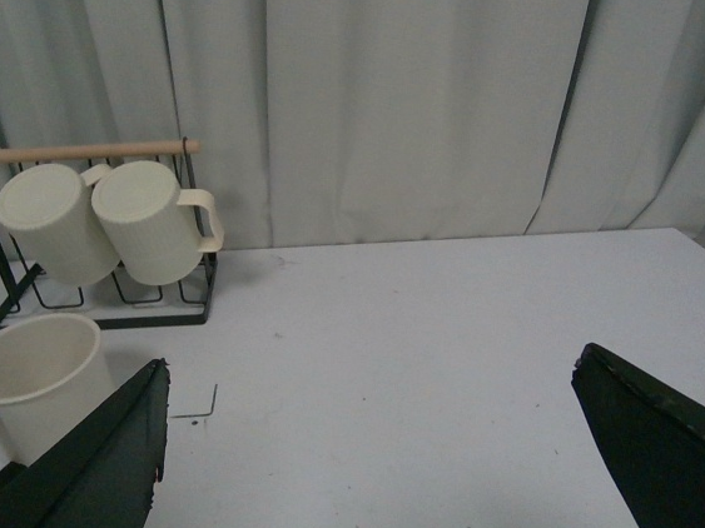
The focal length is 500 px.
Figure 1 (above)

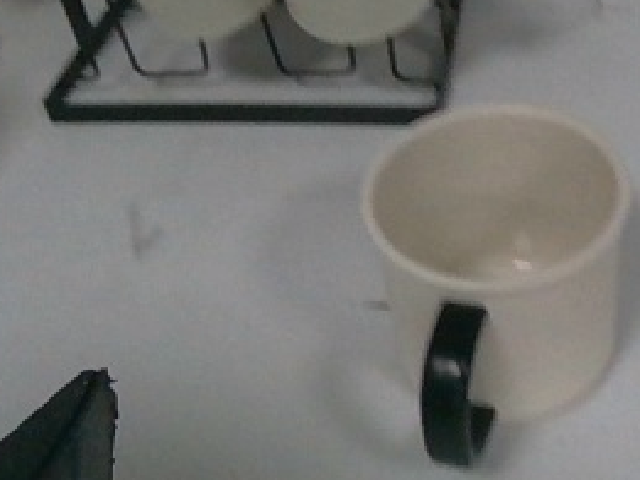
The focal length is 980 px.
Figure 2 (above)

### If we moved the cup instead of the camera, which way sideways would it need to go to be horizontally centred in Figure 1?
right

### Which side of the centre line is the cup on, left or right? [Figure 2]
right

